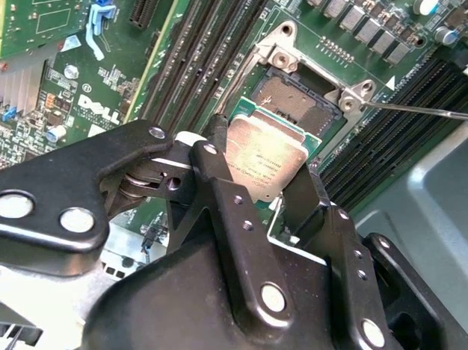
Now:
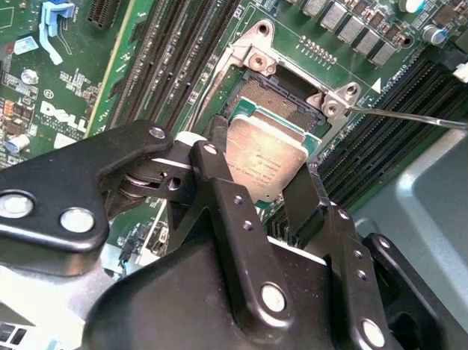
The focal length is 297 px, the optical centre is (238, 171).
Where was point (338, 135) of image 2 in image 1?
[353, 130]
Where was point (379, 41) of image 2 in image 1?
[394, 41]
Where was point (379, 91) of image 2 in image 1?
[393, 88]
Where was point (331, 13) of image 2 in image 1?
[350, 15]
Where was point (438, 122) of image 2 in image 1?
[449, 113]
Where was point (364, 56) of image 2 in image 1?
[379, 55]
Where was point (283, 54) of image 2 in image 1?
[304, 53]
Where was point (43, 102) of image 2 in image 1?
[81, 95]
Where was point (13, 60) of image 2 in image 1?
[58, 57]
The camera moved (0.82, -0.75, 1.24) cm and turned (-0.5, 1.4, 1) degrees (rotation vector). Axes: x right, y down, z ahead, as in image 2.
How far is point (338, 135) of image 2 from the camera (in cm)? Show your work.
In image 1: (353, 130)
Lens distortion: small
Without the rotation = (353, 130) rotated by (0.5, -1.4, -1) degrees = (344, 126)
Shift in y = 126 - 135 = -9 px, too small to triangulate
Depth ~ 17.1 cm
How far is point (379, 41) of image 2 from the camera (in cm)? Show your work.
In image 1: (394, 41)
Lens distortion: small
Without the rotation = (394, 41) rotated by (0.5, -1.4, -1) degrees = (383, 37)
Shift in x = 383 - 379 = 4 px, too small to triangulate
Depth ~ 13.7 cm
